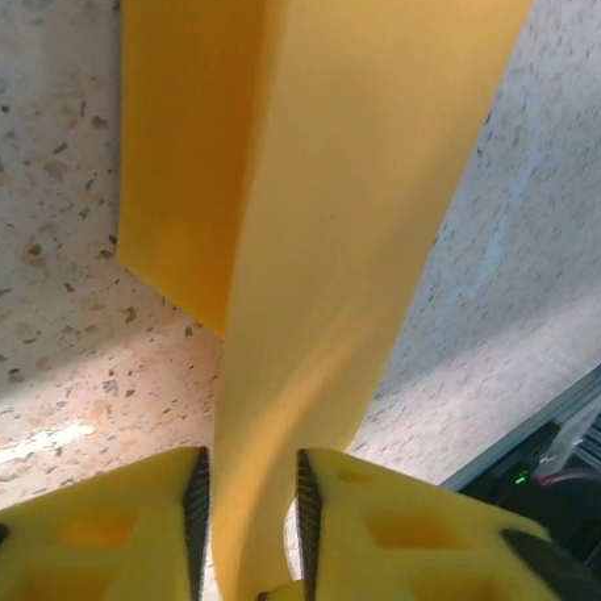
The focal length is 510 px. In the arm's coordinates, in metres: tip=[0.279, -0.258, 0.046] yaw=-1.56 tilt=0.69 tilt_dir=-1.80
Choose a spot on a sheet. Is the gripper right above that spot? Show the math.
Sheet: pixel (351, 167)
Spot straight below the gripper: (155, 364)
Gap right in the picture ≈ 0.043 m
Gap up in the picture ≈ 0.041 m
Picture right, in the arm's axes = (cos(yaw), sin(yaw)) = (cos(-1.56), sin(-1.56)) = (0.011, -1.000)
Picture up, in the arm's axes = (-sin(yaw), cos(yaw)) = (1.000, 0.011)
Move = gap right × picture right + gap up × picture up = 0.043 × (0.011, -1.000) + 0.041 × (1.000, 0.011) = (0.041, -0.043) m
Target = tip + move = (0.279, -0.258) + (0.041, -0.043) = (0.320, -0.301) m
Length of the move = √(0.041² + (-0.043)²) = 0.059 m
Lined up (within 0.02 m)? 0.059 ≥ 0.02, so no
